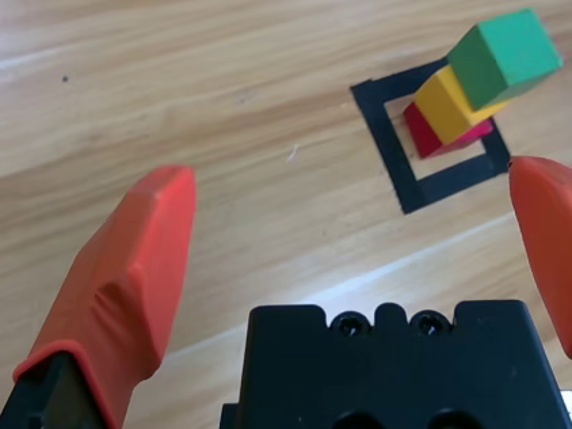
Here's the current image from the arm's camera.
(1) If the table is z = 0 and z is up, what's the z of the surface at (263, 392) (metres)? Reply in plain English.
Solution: Its height is 0.28 m.
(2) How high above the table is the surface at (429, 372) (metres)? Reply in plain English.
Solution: Its height is 0.28 m.
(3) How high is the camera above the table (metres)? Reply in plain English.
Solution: It's 0.36 m up.
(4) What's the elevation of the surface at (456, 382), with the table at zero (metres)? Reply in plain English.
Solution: Its height is 0.28 m.
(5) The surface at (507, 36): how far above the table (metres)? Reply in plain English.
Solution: Its height is 0.12 m.
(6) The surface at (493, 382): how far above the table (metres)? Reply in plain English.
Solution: It's 0.29 m up.
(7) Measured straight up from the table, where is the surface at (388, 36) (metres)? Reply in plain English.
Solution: It's 0.00 m up.
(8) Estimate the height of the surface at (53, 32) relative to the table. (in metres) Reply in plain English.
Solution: Its height is 0.00 m.
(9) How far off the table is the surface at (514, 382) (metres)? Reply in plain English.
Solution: It's 0.29 m up.
